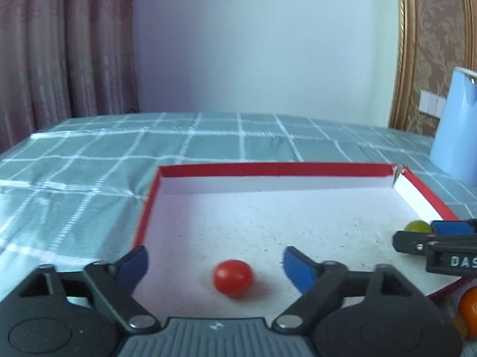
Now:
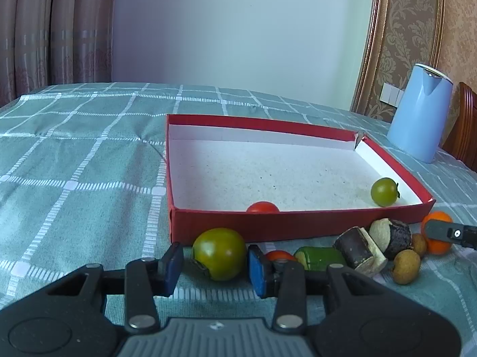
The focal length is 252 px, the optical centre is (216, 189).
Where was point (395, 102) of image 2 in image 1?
[435, 111]
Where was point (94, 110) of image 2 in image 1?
[96, 153]
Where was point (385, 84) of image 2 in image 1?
[423, 92]
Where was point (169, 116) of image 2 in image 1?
[162, 168]
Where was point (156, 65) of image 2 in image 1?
[183, 88]
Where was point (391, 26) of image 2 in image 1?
[421, 27]
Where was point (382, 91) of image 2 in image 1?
[420, 100]
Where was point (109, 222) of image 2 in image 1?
hidden
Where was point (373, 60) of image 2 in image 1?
[408, 66]
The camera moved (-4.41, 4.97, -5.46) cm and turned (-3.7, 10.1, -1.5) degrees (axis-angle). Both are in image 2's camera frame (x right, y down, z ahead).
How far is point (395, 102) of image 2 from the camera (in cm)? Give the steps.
In image 1: (435, 111)
Lens distortion: too large to triangulate
Estimated depth ≈ 89.4 cm
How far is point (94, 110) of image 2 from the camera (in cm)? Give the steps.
In image 1: (96, 153)
Lens distortion: too large to triangulate
Estimated depth ≈ 38.3 cm
